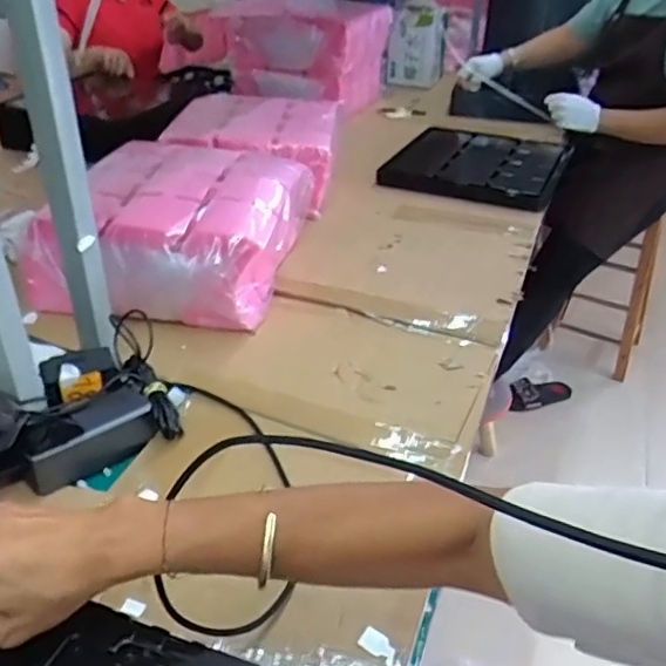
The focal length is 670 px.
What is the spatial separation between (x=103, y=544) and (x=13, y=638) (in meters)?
0.071

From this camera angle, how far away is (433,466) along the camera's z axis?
0.688 metres

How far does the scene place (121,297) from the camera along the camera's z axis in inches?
33.92

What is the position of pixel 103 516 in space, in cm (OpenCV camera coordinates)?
(-13.8, 11.0, 40.2)

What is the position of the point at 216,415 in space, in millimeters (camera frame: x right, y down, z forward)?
(-128, 91, 735)

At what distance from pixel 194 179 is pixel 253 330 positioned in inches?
8.71

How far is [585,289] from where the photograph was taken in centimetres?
208.3

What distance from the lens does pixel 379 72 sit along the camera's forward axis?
180.7 cm

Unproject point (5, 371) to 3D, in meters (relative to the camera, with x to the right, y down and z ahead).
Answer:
(-0.306, 0.036, 0.625)

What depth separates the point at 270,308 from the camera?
0.916m

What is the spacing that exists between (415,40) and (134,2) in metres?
0.785

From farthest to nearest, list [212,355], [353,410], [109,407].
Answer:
1. [212,355]
2. [353,410]
3. [109,407]

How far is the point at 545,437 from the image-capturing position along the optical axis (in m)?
1.937

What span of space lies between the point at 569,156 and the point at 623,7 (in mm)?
544

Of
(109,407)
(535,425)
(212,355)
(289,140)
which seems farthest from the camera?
(535,425)

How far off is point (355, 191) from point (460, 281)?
330 millimetres

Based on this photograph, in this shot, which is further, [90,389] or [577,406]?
[577,406]

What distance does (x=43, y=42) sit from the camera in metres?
0.593

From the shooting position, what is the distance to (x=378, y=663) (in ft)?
1.671

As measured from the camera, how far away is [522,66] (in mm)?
1792

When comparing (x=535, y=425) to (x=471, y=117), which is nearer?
(x=471, y=117)

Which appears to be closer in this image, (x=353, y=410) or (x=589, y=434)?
(x=353, y=410)

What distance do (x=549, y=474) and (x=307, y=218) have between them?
1200 mm
